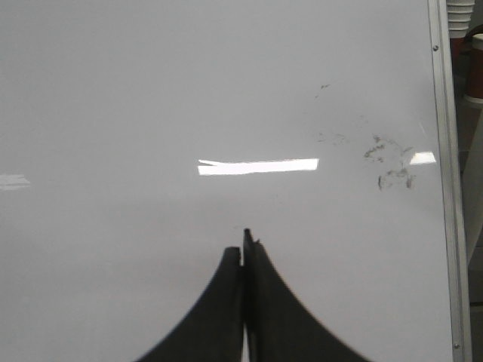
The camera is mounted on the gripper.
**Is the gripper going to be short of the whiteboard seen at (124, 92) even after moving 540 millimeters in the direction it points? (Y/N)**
N

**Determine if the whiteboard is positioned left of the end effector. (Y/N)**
Y

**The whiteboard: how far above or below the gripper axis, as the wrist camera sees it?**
up: 10 millimeters

